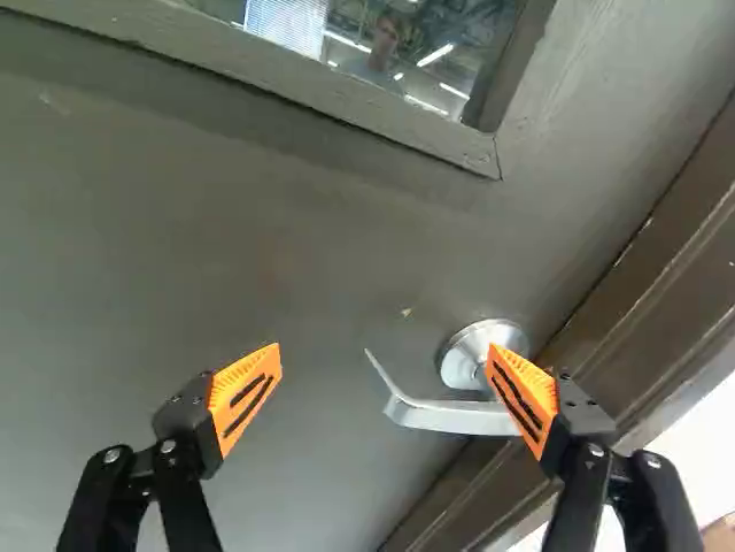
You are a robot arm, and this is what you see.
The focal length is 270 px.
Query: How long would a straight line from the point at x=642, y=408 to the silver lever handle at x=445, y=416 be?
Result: Approximately 15.3 centimetres
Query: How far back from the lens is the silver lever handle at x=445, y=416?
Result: Approximately 18.9 centimetres
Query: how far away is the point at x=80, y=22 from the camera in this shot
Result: Approximately 11.7 centimetres
